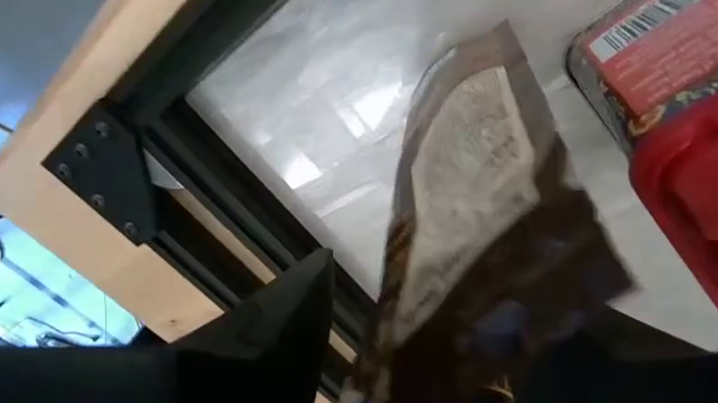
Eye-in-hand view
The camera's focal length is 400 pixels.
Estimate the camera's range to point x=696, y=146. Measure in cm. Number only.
6.6
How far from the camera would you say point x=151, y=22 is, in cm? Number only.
16.0
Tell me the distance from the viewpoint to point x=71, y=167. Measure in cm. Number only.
19.2
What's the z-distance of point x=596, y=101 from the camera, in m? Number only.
0.114
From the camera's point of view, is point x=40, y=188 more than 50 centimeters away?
no
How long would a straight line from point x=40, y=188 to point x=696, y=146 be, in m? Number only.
0.303
